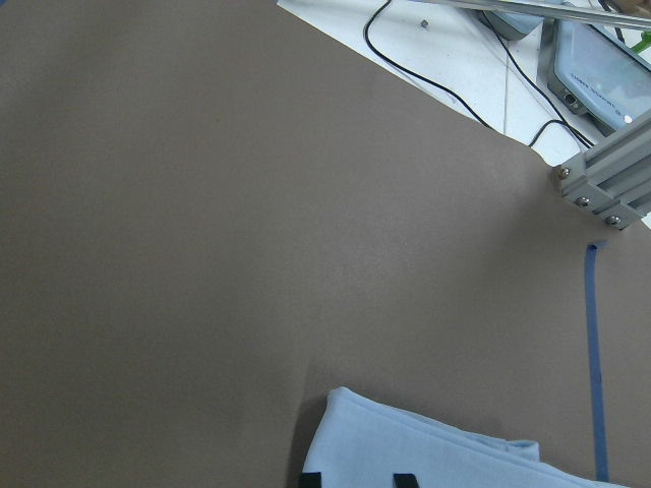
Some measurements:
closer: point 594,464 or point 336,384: Point 336,384.
